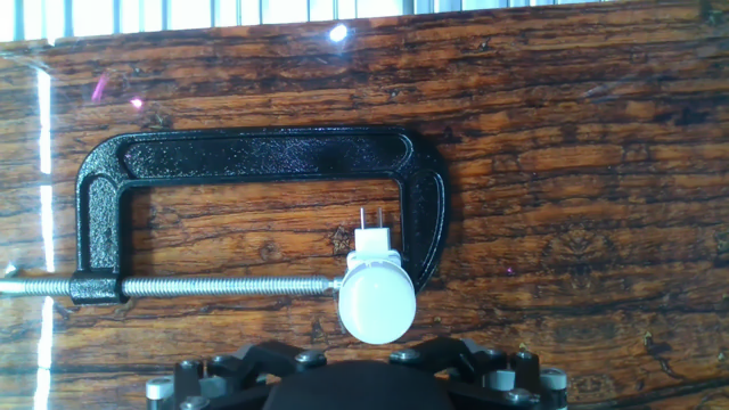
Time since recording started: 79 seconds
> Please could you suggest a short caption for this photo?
Black C-clamp and white plug-in device
> Which sits further from the lens, the point seen at (376, 302) or the black C-clamp seen at (262, 156)? Reply in plain English.
Comparing the point seen at (376, 302) and the black C-clamp seen at (262, 156), the more distant object is the black C-clamp.
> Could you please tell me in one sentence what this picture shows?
The picture shows a black C-clamp and a round white plug-in device with two metal prongs lying on a surface with a wood-grain pattern.
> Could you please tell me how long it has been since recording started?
It has been 79 seconds since recording started.
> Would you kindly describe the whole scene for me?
A black C-clamp with a silver threaded screw lies on a glossy brown wood-grain surface, next to a white device with a round face and two metal prongs. Part of a dark gripper is visible along the bottom edge. Bright light reflects off the surface on the left, and a pale striped area runs along part of the top.
